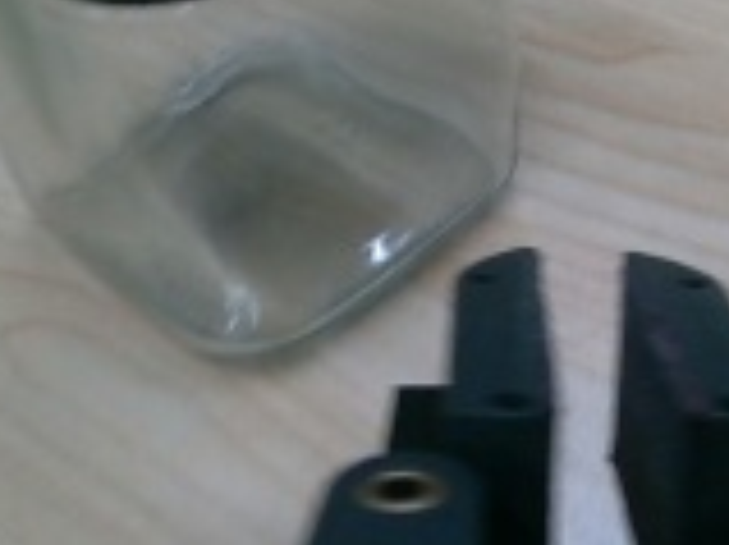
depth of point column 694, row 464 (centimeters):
7
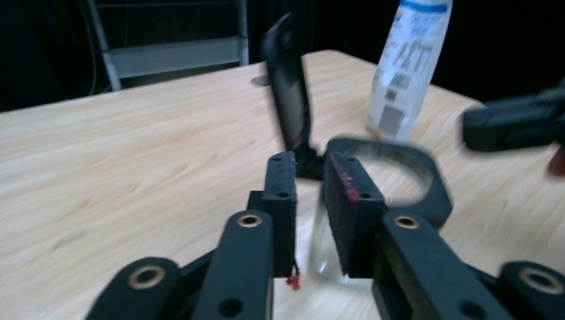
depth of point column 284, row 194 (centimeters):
8
